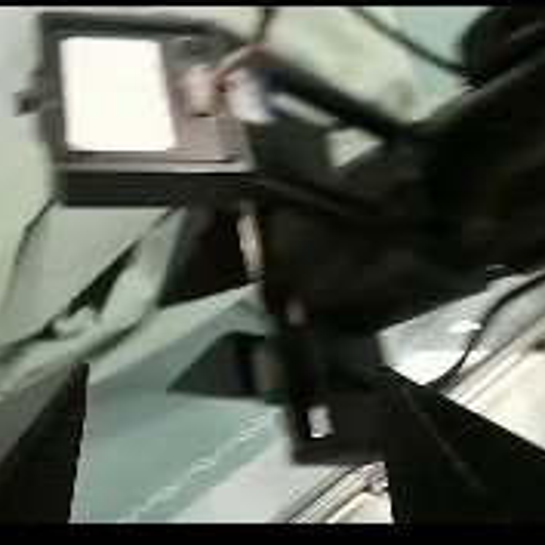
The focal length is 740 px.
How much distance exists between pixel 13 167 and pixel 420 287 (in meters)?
0.296

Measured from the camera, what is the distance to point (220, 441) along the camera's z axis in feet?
1.645

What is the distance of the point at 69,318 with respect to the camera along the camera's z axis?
1.500ft

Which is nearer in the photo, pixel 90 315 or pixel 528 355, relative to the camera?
pixel 90 315

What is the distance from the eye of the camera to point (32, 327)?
1.466ft

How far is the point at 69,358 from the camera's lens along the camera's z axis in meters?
0.456

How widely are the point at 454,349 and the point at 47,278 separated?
32.1 cm

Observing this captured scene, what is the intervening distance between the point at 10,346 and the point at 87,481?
0.325ft

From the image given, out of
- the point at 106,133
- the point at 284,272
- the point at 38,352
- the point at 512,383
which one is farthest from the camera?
the point at 512,383

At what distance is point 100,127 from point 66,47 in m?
0.027

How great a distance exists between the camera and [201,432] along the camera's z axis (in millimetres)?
495

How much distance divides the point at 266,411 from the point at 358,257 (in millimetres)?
294

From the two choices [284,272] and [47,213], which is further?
[47,213]

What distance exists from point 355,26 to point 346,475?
1.104ft

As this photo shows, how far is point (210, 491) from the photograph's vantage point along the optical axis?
49.8 centimetres

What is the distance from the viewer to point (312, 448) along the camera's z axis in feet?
0.799

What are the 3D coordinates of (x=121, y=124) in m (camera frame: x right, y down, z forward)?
(-0.040, -0.039, 0.196)

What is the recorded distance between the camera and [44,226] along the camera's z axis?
45.0 cm

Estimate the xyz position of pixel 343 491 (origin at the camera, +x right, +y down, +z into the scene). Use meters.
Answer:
(0.051, 0.159, 0.538)

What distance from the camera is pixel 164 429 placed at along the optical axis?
0.484 meters

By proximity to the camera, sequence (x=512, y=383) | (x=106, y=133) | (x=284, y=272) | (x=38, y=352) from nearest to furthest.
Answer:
(x=106, y=133), (x=284, y=272), (x=38, y=352), (x=512, y=383)

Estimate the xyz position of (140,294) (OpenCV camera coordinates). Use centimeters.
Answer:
(-8.6, 1.4, 47.7)

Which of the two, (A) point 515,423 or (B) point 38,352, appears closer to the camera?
(B) point 38,352
